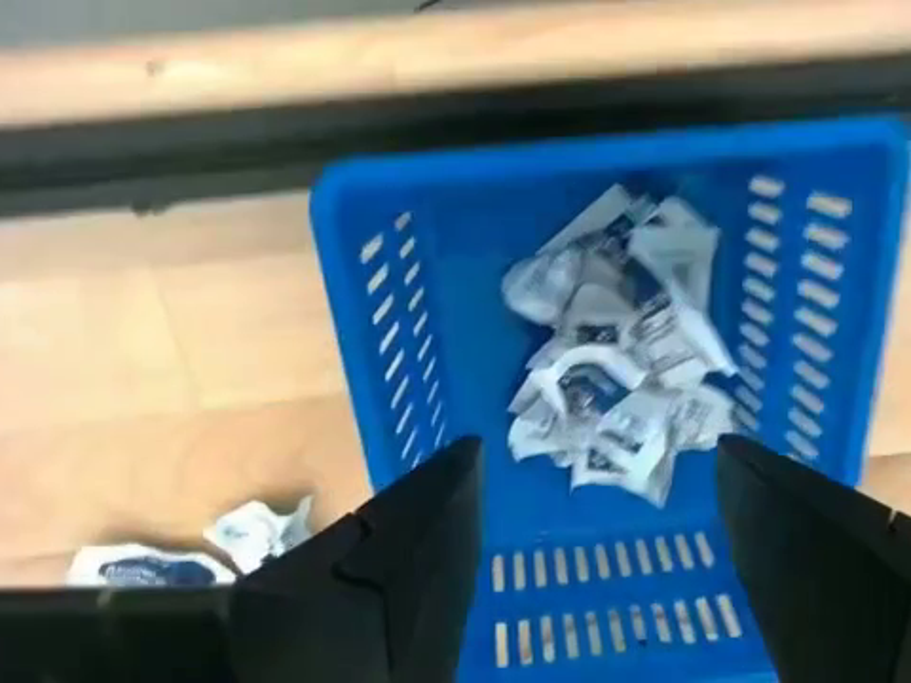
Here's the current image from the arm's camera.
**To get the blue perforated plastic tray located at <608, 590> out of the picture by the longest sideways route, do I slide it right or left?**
left

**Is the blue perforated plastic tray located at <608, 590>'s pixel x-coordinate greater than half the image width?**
yes

